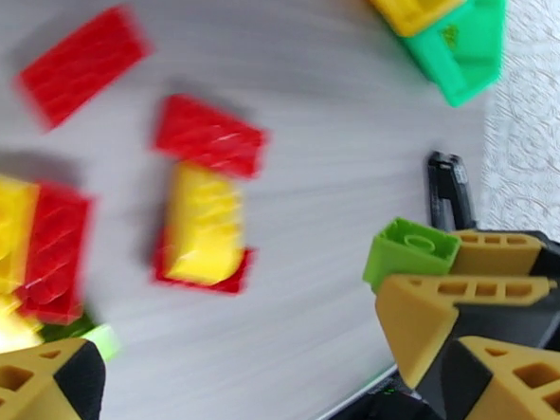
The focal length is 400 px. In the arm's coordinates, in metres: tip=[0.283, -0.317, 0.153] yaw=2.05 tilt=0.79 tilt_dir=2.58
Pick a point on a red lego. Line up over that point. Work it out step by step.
Red lego: pixel (106, 46)
Going straight down, the gripper lands at: (87, 250)
Gap right in the image ≈ 0.004 m
Gap up in the image ≈ 0.101 m
Image right, in the arm's axes = (cos(yaw), sin(yaw)) = (cos(2.05), sin(2.05)) = (-0.461, 0.887)
Image up, in the arm's axes = (-sin(yaw), cos(yaw)) = (-0.887, -0.461)
Move = gap right * image right + gap up * image up = 0.004 * (-0.461, 0.887) + 0.101 * (-0.887, -0.461) = (-0.091, -0.043) m
New position = tip + move = (0.283, -0.317) + (-0.091, -0.043) = (0.192, -0.360) m
Distance to move = sqrt((-0.091)^2 + (-0.043)^2) = 0.101 m
Lined up to begin with (within 0.02 m)? 0.101 >= 0.02, so no
